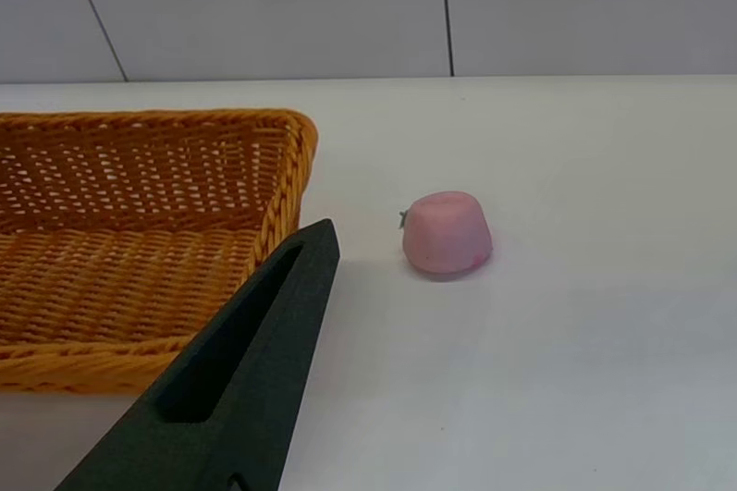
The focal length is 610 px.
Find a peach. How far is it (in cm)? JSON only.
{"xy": [447, 234], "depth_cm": 42.6}
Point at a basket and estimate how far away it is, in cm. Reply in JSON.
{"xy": [101, 202], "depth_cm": 47.0}
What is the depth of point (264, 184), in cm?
46.1
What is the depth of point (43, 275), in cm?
44.8
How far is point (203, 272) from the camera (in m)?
0.448
